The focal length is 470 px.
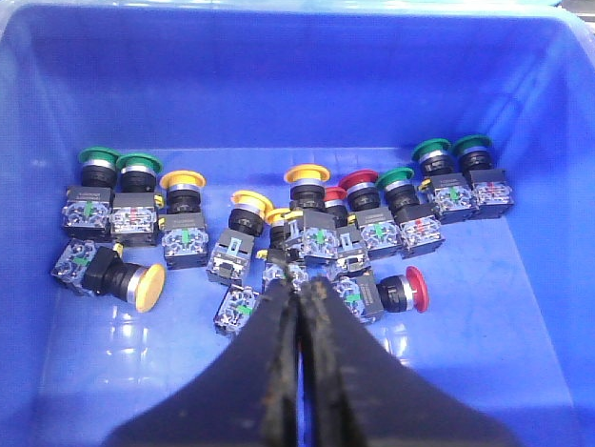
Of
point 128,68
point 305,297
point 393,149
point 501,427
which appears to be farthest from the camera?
point 393,149

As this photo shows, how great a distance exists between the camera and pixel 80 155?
39.9cm

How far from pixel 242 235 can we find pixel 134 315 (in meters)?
0.102

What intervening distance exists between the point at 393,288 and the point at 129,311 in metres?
0.208

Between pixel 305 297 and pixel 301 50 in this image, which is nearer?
pixel 305 297

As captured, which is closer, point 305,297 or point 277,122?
point 305,297

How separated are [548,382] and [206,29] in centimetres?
37.6

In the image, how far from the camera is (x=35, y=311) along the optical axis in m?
0.332

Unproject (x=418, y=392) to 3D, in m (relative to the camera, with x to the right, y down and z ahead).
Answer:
(0.016, 0.023, 0.064)

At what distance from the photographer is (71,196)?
14.98 inches

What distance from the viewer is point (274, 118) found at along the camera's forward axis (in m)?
0.423

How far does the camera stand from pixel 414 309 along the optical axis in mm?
398

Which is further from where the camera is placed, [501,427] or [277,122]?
[277,122]

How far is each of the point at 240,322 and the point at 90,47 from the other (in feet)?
0.749

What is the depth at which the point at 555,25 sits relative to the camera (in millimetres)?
361

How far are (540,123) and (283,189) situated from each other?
0.750 feet

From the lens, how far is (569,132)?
0.362 m

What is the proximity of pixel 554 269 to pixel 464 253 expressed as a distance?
7.2 cm

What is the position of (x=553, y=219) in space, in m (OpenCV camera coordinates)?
(0.208, -0.003, 0.386)

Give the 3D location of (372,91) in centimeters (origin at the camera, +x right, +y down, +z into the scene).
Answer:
(6.6, -11.4, 40.5)

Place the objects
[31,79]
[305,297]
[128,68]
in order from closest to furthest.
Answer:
[305,297] → [31,79] → [128,68]

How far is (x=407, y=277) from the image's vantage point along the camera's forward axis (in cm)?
38.4

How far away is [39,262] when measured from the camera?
33.9 centimetres
